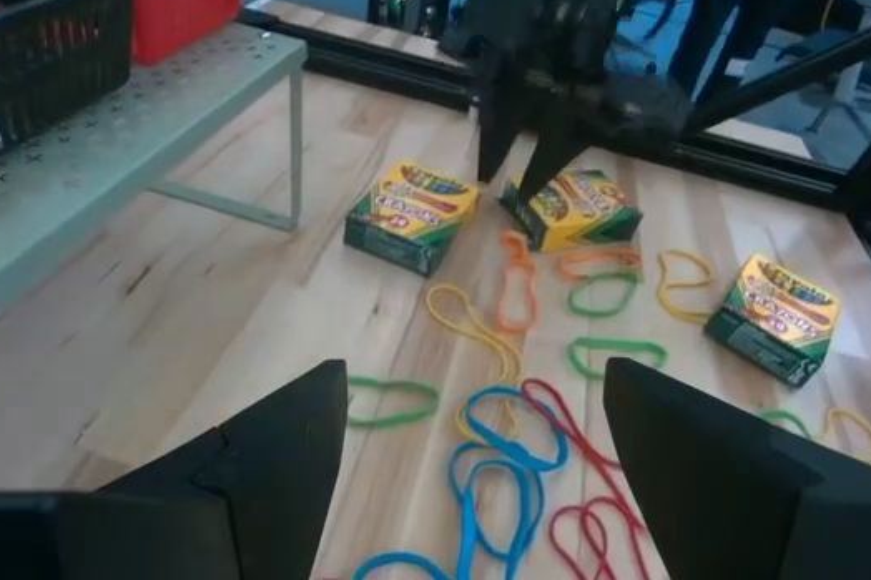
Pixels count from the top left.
In the gripper's own frame, what is the left/right and up/down move toward the black basket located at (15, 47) (cm)?
Answer:
About 15.6cm to the left and 7.0cm up.
From the camera, how far is the black basket (cm)?
Answer:
18.5cm or so.
